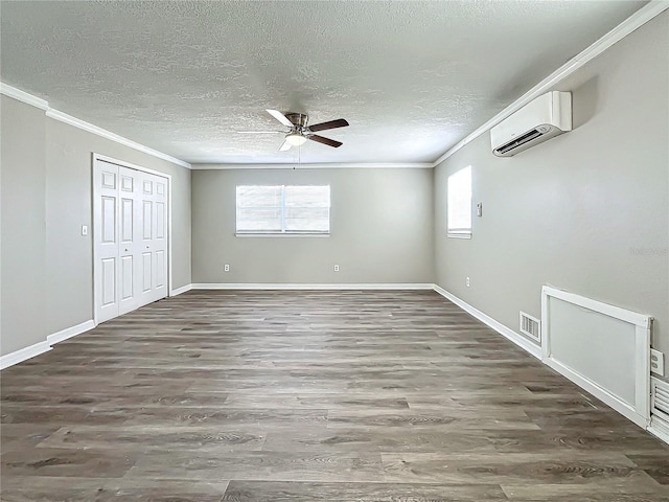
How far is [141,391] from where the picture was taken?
281 centimetres

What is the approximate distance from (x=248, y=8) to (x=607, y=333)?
116 inches

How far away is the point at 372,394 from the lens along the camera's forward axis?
274 centimetres

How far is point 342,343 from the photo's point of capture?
13.1ft

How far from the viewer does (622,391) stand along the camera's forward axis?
7.95 feet

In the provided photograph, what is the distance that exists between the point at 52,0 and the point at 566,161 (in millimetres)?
3488

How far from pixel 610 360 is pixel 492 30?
2.20m

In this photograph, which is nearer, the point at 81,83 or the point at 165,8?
the point at 165,8

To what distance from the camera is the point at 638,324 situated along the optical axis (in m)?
2.26

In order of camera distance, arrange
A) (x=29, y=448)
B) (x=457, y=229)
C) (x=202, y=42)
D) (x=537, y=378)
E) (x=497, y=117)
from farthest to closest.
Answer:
(x=457, y=229) → (x=497, y=117) → (x=537, y=378) → (x=202, y=42) → (x=29, y=448)

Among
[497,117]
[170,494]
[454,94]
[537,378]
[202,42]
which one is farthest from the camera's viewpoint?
[497,117]

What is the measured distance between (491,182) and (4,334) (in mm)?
5013

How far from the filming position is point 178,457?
1.98 metres

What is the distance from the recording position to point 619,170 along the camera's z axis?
8.04ft

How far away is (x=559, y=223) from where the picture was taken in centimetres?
314

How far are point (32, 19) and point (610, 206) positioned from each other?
12.1 feet

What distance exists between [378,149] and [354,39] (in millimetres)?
3604

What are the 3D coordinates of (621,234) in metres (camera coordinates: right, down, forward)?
(1.76, -0.10, 2.43)

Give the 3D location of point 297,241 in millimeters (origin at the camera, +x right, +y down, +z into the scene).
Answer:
(-722, -193, 7688)

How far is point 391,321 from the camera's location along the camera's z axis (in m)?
4.96

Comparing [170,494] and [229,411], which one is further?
[229,411]

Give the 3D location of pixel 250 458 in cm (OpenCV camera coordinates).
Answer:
(-42, 103, 196)

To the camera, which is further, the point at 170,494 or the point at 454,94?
the point at 454,94
